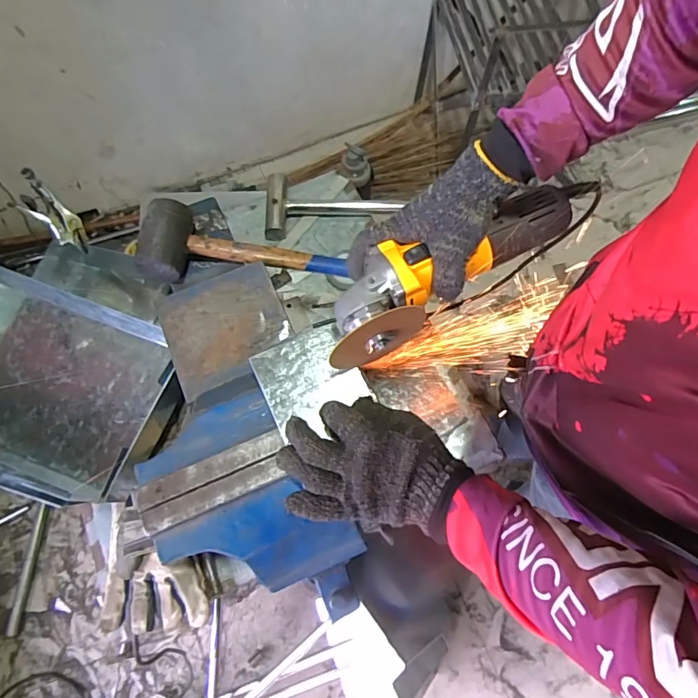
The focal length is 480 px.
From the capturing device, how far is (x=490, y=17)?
1339 mm

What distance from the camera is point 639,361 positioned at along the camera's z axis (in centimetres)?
29.2

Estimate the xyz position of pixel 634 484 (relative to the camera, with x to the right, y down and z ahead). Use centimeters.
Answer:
(19.9, 9.4, 33.4)

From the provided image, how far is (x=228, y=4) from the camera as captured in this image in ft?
3.758

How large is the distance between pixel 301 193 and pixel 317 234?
88 millimetres

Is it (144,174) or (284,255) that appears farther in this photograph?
(144,174)

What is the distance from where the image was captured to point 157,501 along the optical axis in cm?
45.2

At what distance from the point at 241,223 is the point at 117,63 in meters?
0.643

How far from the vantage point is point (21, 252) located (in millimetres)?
1420

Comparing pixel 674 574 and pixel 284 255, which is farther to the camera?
pixel 284 255

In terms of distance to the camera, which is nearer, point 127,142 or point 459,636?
point 459,636

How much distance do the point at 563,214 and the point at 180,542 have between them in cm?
49.2

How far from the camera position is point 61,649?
1.071 metres

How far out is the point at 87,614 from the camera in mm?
1101

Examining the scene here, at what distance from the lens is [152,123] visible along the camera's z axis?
1.319 metres

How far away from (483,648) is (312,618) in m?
0.399

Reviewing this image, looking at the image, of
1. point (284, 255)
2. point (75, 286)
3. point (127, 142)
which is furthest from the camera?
point (127, 142)

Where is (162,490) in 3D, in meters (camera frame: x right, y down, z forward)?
(-0.177, 0.135, 0.457)

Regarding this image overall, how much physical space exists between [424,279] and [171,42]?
110.2 centimetres

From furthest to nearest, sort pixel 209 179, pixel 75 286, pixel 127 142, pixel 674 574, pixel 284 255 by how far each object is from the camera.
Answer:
pixel 209 179 → pixel 127 142 → pixel 75 286 → pixel 284 255 → pixel 674 574

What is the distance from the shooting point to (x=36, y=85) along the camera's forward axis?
1.092m

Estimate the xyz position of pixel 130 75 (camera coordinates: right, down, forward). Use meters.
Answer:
(-0.541, -0.678, 1.187)

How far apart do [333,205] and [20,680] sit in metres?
1.207
